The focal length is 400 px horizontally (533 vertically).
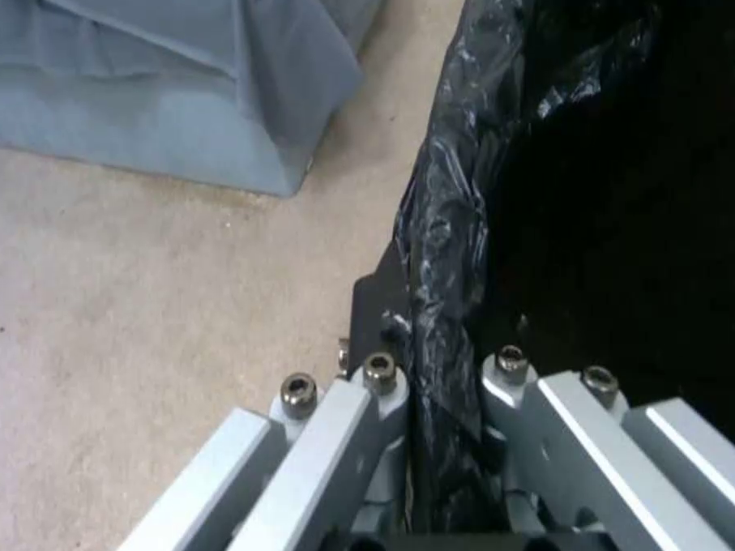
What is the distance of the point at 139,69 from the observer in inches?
20.59

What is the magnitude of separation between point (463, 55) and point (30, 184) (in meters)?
0.959

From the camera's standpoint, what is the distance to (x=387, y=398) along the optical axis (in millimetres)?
96

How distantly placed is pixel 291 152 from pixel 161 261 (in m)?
0.249

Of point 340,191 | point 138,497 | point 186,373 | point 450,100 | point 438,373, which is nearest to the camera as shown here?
point 438,373

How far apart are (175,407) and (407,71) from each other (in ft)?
1.864

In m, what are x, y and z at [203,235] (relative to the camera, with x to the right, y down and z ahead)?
(-0.262, -0.048, 0.638)

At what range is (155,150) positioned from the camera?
0.665 m

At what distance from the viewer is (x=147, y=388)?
528 millimetres

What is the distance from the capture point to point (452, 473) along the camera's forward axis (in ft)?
0.308

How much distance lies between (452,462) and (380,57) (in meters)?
0.762

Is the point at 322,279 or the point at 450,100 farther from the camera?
the point at 322,279

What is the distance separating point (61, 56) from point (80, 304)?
272 millimetres

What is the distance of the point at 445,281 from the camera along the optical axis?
0.106 metres

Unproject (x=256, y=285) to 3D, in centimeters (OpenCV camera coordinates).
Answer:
(-15.9, 1.1, 57.5)

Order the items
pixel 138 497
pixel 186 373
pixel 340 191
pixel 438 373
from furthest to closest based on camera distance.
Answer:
1. pixel 340 191
2. pixel 186 373
3. pixel 138 497
4. pixel 438 373

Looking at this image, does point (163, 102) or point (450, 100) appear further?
point (163, 102)

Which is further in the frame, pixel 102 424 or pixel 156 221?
pixel 156 221

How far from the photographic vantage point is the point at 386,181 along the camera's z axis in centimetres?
62.5

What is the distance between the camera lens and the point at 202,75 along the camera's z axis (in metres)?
0.509

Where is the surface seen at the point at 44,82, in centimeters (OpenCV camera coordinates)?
(-51.5, -23.2, 63.1)

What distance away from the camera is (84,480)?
1.584ft

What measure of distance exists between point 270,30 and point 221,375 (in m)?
0.322
